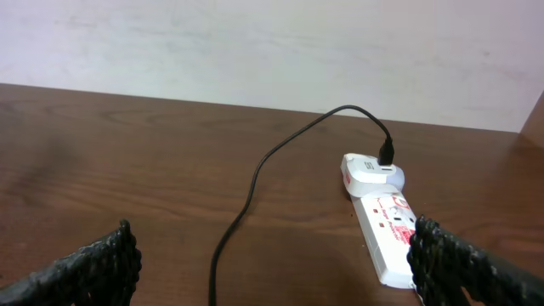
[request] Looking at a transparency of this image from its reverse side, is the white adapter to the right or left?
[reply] left
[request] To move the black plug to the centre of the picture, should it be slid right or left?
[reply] left
